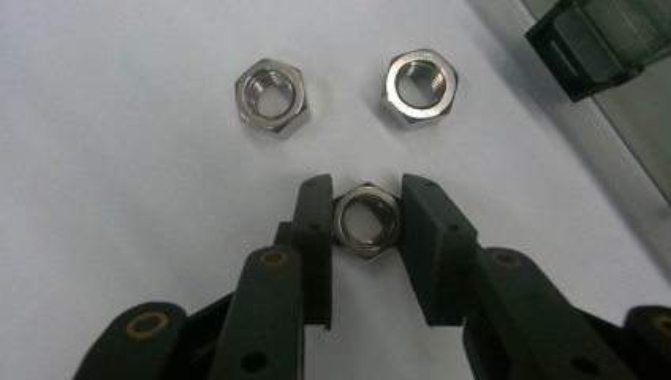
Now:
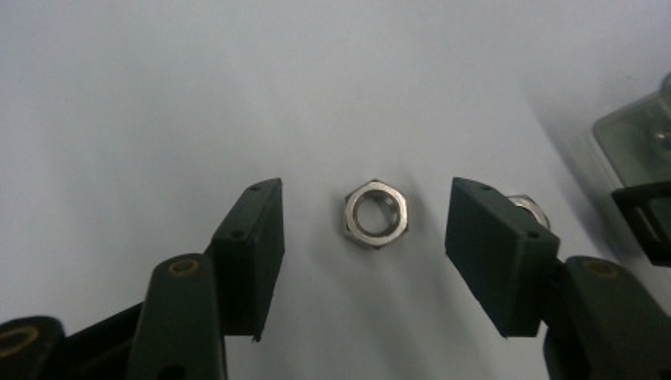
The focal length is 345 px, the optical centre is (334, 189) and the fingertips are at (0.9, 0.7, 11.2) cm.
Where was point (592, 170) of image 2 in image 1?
[507, 17]
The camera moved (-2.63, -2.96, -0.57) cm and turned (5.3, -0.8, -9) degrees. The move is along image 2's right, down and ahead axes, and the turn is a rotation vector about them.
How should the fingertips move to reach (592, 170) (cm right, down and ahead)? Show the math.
Same point in image 1: (507, 17)
Lens distortion: small
With the camera's turn undone = (507, 17) rotated by (-5.3, 0.8, 9) degrees = (528, 82)
Disparity in y = 82 - 170 = -88 px
Pixels from centre = 82 - 189 = -107 px
Depth = (focal length * move down - pixels from centre * move ahead) / disparity = (345 * (-2.96) - (-107) * (-0.57)) / (-88) = (-1021.2 - 60.99) / (-88) = -1082.19 / (-88) = 12.3 cm
Right of the camera = (x - centre x) * depth / focal length = (592 - 334) * 12.3 / 345 = 9.2 cm
Down from the camera = (y - centre y) * depth / focal length = (170 - 189) * 12.3 / 345 = -0.7 cm
Offset = (right, down, depth) - fingertips = (9.2, -0.7, 12.3) - (0.9, 0.7, 11.2) = (8.3, -1.4, 1.1) cm
If I closed now, would that point be between the fingertips? no
